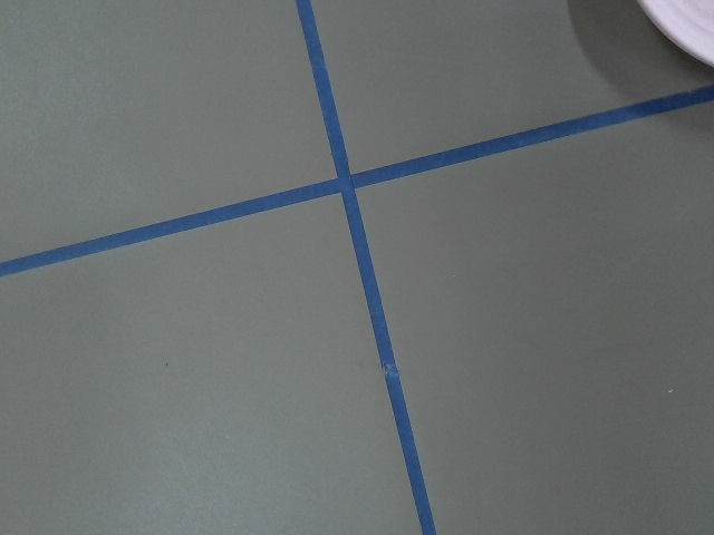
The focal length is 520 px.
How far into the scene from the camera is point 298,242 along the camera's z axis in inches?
14.57

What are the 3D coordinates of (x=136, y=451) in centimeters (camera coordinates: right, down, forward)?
(-16.7, 13.8, 39.2)

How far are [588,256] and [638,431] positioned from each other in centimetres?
12.8

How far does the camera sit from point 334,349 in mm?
374

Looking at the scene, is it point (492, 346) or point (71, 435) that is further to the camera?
point (71, 435)

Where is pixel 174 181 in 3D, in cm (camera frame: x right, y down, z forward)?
(-13.2, -6.4, 37.4)

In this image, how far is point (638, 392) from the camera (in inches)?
14.17

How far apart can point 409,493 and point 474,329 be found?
130mm

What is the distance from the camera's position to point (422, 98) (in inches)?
13.99

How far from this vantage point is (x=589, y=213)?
353mm

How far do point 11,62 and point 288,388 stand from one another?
12.30 inches

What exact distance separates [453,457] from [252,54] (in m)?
0.32

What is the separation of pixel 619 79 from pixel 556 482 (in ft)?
0.92

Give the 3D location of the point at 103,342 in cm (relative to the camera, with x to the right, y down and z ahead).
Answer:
(-19.0, 5.4, 38.8)

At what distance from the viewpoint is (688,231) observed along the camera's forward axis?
348 mm

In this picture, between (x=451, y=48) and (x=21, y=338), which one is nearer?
(x=451, y=48)

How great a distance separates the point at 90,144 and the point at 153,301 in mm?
123

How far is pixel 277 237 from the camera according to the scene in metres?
0.37

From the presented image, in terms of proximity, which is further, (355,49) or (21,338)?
(21,338)

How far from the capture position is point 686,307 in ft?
1.16

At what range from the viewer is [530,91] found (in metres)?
0.35
